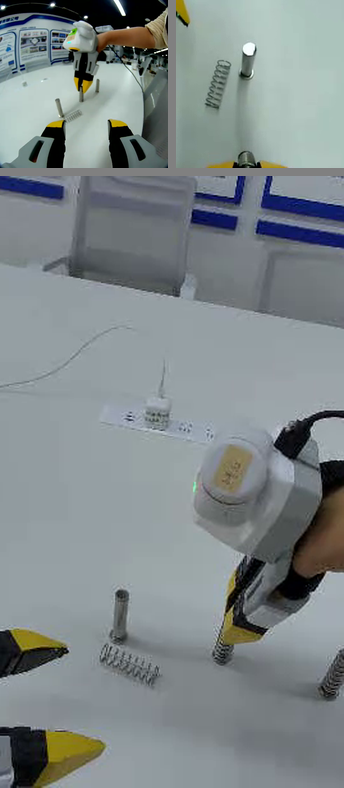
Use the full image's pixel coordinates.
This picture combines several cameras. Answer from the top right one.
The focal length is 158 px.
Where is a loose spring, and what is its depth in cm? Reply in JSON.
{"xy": [219, 83], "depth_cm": 17.6}
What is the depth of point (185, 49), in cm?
18.5
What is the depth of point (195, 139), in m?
0.16
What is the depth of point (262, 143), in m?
0.16
